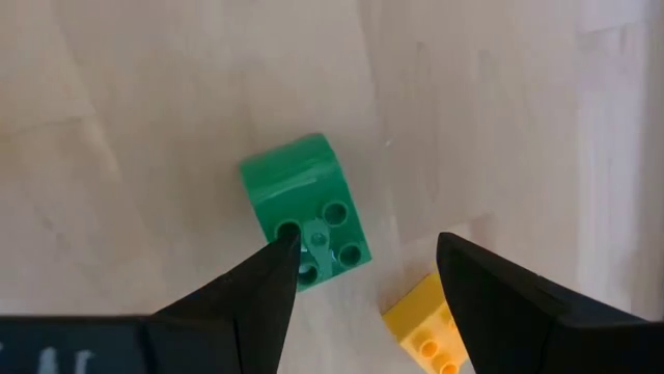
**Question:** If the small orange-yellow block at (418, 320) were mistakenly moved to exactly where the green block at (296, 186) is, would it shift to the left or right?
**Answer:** left

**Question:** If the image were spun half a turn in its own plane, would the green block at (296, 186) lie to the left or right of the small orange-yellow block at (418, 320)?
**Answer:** right

